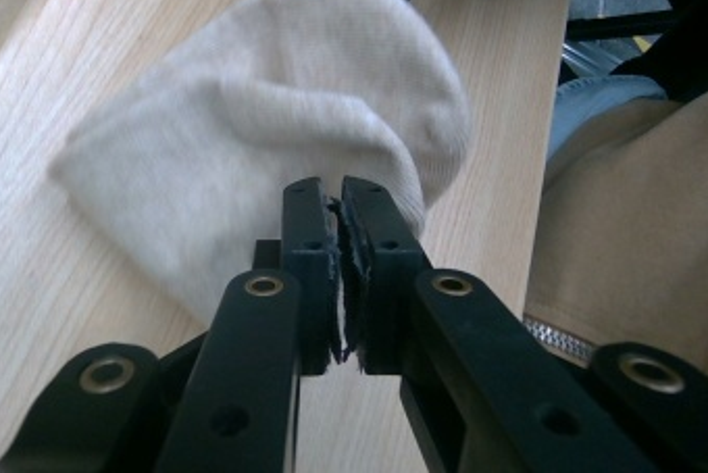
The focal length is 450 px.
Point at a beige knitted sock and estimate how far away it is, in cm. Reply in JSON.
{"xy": [230, 142], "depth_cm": 10.7}
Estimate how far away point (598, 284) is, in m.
0.189
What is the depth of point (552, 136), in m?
0.268
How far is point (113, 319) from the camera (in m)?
0.124
